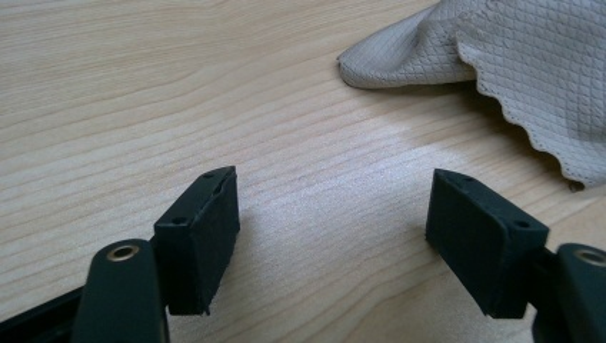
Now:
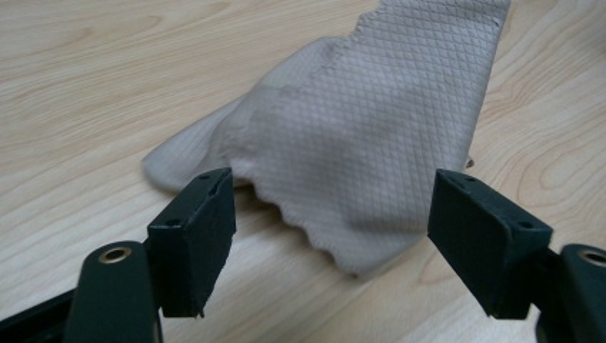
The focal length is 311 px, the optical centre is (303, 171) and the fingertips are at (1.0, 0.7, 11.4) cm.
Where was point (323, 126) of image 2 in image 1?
[573, 9]
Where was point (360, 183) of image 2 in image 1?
[601, 83]
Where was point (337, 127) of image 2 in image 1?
[589, 12]
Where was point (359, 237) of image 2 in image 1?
[585, 147]
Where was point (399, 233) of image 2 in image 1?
out of view
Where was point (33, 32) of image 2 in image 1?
out of view
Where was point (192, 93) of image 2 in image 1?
[371, 7]
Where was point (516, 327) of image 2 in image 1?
out of view
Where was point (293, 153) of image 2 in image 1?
[527, 42]
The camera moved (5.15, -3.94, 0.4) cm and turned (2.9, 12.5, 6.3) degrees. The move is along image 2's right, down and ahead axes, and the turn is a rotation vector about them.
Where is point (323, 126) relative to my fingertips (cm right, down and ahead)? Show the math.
Same point in image 1: (573, 9)
Lens distortion: small
With the camera's turn undone = (573, 9) rotated by (-2.9, -12.5, -6.3) degrees = (453, 28)
Shift in x = 453 − 323 = 130 px
Pixels from centre = 453 − 303 = 150 px
Depth = (focal length × move right − pixels from centre × move ahead) ÷ shift = (311 × 5.15 − 150 × 0.4) ÷ 130 = (1601.65 − 60) ÷ 130 = 1541.65 ÷ 130 = 11.9 cm
Right of the camera = (x − centre x) × depth ÷ focal length = (323 − 303) × 11.9 ÷ 311 = 0.8 cm
Down from the camera = (y − centre y) × depth ÷ focal length = (126 − 171) × 11.9 ÷ 311 = -1.7 cm
Offset = (right, down, depth) − fingertips = (0.8, -1.7, 11.9) − (1.0, 0.7, 11.4) = (-0.2, -2.4, 0.5) cm
If I closed now, would that point be between the fingertips? no
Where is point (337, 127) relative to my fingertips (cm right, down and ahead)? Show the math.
Same point in image 1: (589, 12)
Lens distortion: small
With the camera's turn undone = (589, 12) rotated by (-2.9, -12.5, -6.3) degrees = (464, 30)
Shift in x = 464 − 337 = 127 px
Pixels from centre = 464 − 303 = 161 px
Depth = (focal length × move right − pixels from centre × move ahead) ÷ shift = (311 × 5.15 − 161 × 0.4) ÷ 127 = (1601.65 − 64.4) ÷ 127 = 1537.25 ÷ 127 = 12.1 cm
Right of the camera = (x − centre x) × depth ÷ focal length = (337 − 303) × 12.1 ÷ 311 = 1.3 cm
Down from the camera = (y − centre y) × depth ÷ focal length = (127 − 171) × 12.1 ÷ 311 = -1.7 cm
Offset = (right, down, depth) − fingertips = (1.3, -1.7, 12.1) − (1.0, 0.7, 11.4) = (0.3, -2.4, 0.7) cm
If I closed now, would that point be between the fingertips? no
